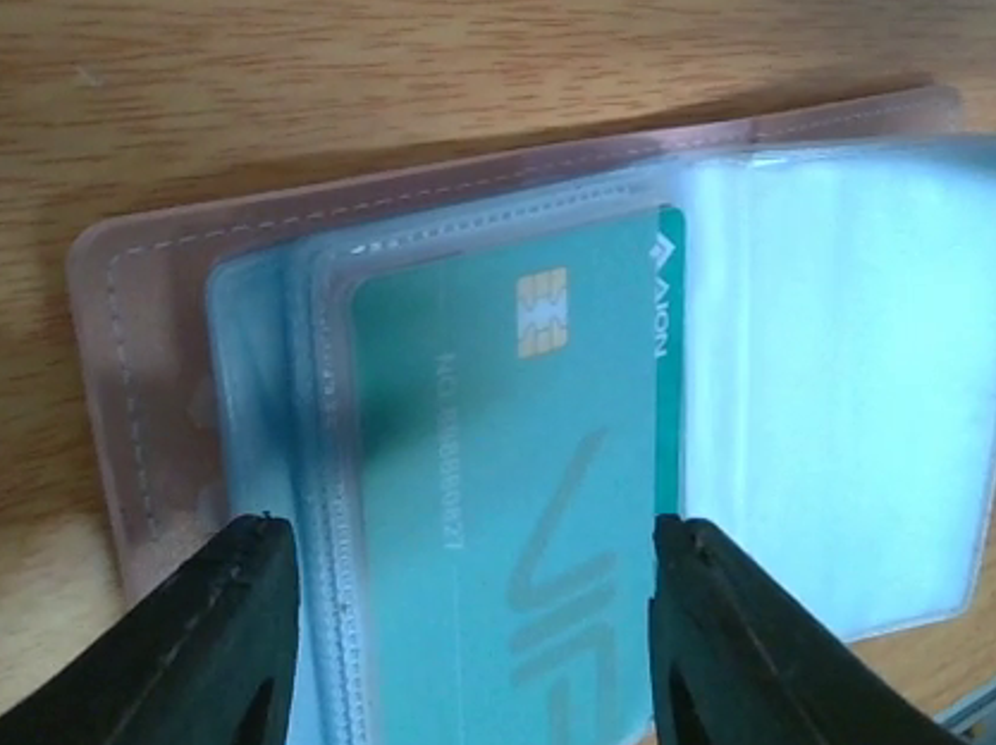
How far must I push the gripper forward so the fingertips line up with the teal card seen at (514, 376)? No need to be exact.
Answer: 3 cm.
